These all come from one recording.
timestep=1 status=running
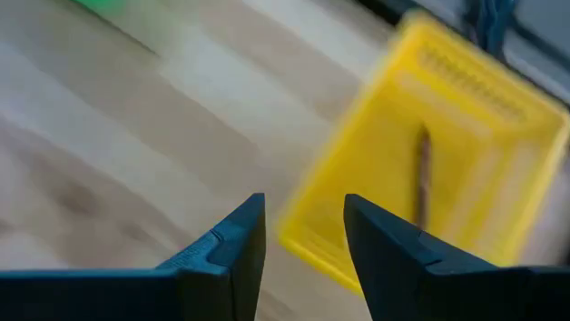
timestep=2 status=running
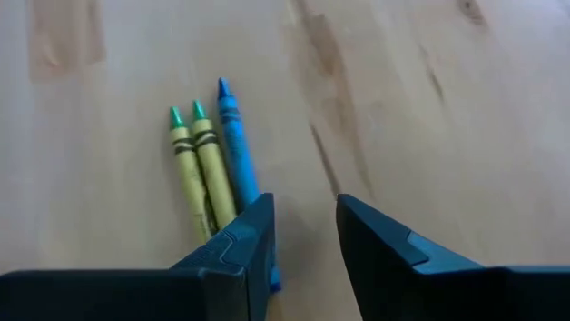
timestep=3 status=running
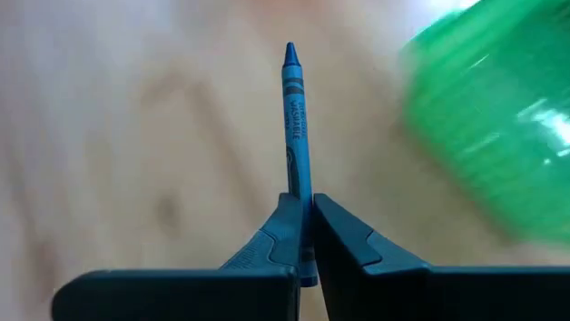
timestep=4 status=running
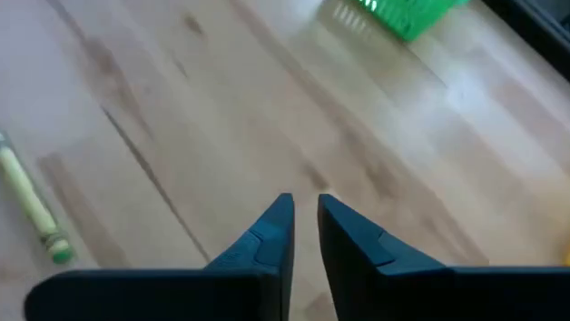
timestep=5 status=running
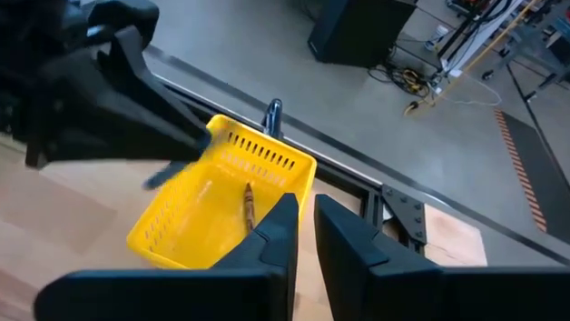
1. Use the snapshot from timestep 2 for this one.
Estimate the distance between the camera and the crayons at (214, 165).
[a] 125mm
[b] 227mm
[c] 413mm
[a]
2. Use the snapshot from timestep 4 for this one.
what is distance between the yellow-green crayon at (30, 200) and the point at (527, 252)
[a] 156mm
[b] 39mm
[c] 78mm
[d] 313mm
[d]
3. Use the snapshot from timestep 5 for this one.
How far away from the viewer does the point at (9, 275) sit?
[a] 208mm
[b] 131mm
[a]
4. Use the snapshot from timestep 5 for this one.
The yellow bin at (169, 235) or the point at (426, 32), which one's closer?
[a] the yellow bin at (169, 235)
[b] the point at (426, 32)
[a]
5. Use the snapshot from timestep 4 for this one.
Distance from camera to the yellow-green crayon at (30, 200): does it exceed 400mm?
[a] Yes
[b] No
[b]
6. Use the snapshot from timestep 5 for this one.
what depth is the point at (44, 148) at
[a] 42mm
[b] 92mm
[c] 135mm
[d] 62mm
[c]
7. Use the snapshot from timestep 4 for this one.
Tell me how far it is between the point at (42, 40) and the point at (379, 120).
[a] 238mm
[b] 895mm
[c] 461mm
[a]
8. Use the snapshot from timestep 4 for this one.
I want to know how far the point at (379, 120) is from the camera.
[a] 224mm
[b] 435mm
[a]
